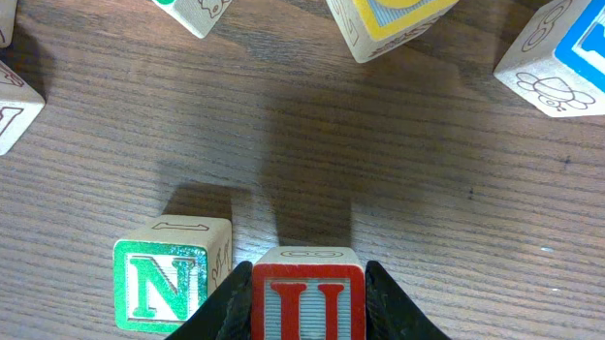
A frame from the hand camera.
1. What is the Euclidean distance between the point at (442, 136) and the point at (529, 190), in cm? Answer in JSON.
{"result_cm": 4.1}
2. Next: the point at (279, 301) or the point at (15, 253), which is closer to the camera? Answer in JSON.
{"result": "point at (279, 301)"}
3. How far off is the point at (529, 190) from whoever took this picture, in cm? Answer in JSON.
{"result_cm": 12.2}
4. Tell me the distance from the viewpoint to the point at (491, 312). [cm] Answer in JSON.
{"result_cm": 12.8}
